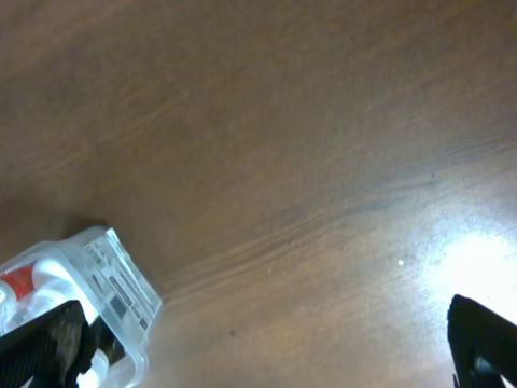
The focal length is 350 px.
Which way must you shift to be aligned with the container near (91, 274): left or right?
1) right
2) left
2
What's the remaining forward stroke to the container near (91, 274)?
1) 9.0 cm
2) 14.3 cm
2
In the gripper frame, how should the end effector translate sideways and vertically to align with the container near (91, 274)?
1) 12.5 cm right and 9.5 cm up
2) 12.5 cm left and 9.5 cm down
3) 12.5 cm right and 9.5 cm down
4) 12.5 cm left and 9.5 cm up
2
